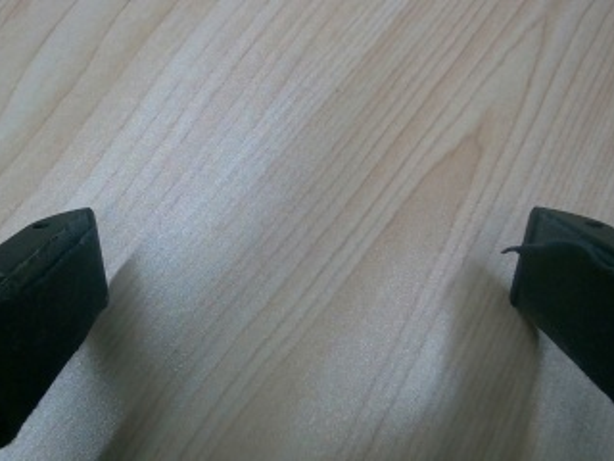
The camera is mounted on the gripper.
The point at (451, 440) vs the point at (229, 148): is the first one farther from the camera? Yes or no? no
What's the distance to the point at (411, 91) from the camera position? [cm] 12.1 centimetres
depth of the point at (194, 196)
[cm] 10.3 centimetres
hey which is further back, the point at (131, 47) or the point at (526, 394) the point at (131, 47)
